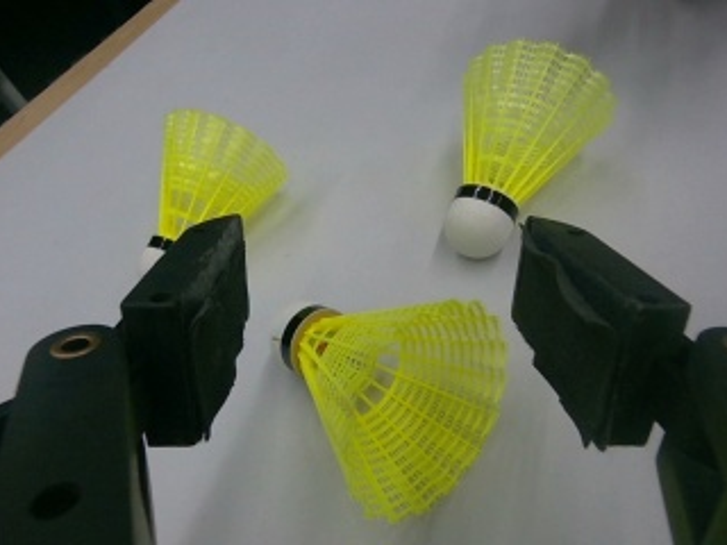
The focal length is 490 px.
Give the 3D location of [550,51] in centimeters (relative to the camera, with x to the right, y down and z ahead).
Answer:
(7.3, -8.7, 19.5)

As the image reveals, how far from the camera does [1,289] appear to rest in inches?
10.42

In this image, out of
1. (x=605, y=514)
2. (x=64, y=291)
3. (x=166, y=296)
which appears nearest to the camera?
(x=166, y=296)

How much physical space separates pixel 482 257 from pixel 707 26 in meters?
0.213

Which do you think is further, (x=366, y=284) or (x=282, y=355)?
(x=366, y=284)

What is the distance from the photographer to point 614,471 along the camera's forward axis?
14.8cm

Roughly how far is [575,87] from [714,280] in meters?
0.088

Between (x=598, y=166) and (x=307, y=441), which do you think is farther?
(x=598, y=166)

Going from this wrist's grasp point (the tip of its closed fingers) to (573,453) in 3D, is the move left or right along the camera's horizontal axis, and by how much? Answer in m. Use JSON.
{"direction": "right", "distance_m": 0.058}

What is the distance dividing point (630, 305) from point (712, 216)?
16.1 centimetres

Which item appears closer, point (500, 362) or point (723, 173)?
point (500, 362)

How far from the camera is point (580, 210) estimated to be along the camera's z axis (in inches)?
8.45

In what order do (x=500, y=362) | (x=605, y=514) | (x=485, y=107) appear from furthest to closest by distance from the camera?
(x=485, y=107), (x=500, y=362), (x=605, y=514)

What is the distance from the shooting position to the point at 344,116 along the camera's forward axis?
301mm

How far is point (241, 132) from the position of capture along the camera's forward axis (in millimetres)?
220

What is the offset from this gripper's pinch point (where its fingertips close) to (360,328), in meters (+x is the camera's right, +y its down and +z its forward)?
(-0.008, 0.016, 0.046)

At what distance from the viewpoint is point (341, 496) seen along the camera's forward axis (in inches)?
6.27

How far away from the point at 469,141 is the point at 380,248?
5.9cm

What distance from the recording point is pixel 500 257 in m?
0.207

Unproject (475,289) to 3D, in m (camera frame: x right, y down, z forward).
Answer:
(0.045, 0.007, 0.200)

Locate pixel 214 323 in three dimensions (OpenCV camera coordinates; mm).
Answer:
(-26, 9, 86)

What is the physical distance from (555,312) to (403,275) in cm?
12.3

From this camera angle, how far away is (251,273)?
0.760 feet

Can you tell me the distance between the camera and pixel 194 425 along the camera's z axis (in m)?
0.080

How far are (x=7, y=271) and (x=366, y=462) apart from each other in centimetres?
24.3

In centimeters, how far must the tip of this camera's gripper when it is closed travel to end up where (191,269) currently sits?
4.5

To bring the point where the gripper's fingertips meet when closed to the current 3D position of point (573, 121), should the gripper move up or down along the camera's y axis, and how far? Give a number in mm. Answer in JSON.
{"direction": "up", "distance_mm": 62}
